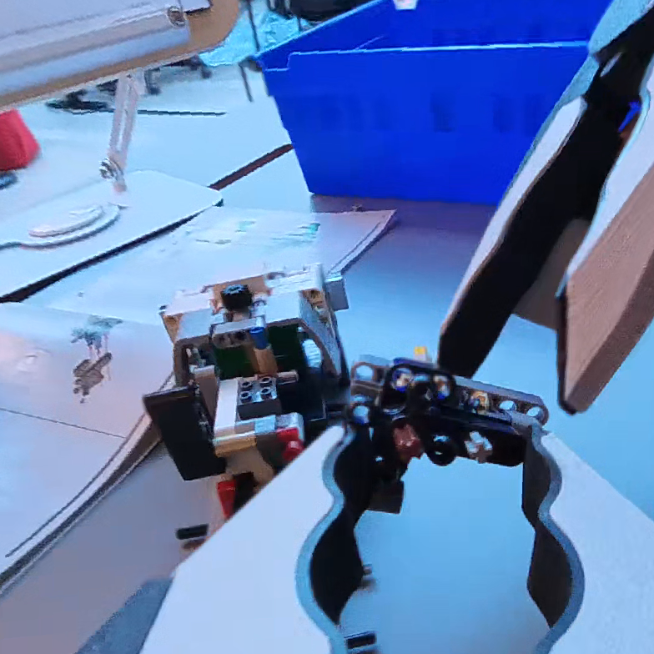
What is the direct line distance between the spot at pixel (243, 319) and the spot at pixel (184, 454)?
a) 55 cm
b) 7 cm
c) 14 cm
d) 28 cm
b
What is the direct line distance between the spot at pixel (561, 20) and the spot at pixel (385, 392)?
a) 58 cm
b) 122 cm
a
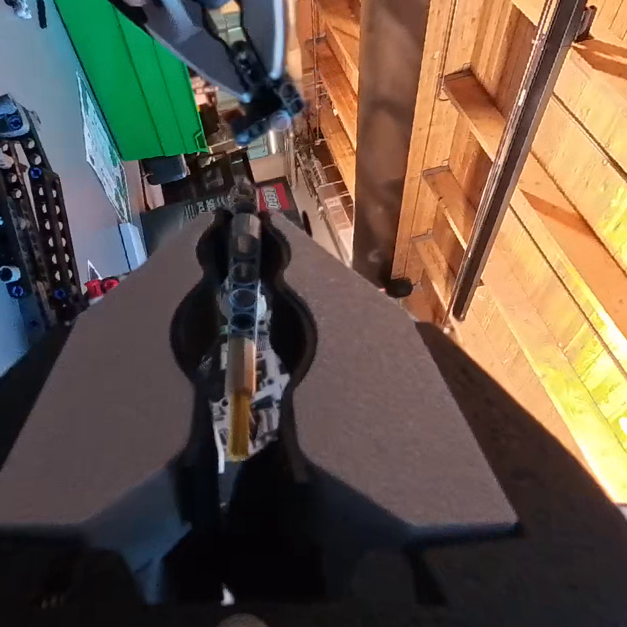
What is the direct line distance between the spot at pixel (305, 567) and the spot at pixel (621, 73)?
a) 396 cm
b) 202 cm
a
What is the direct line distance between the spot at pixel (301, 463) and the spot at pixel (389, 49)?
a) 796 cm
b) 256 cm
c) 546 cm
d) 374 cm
c
